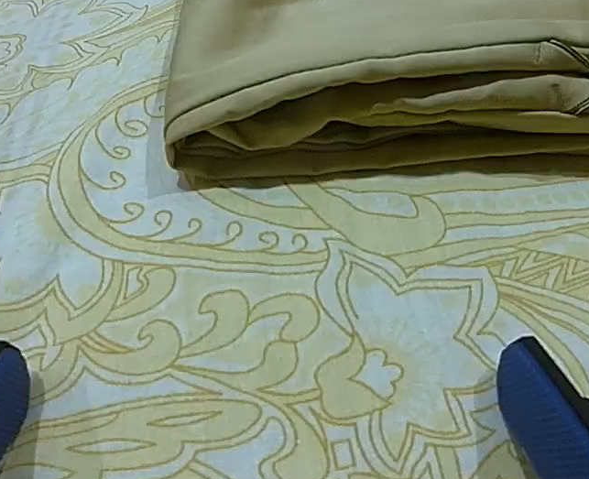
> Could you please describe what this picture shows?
The picture shows a folded khaki cloth item lying on a pale fabric with yellow floral and paisley designs, with blue gripper fingertips visible at the left and right edges.
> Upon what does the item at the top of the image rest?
The folded khaki cloth item rests on a yellow and white patterned fabric.
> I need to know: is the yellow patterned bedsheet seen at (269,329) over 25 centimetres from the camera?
nope
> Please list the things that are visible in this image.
Folded khaki cloth, patterned fabric, two blue gripper fingers
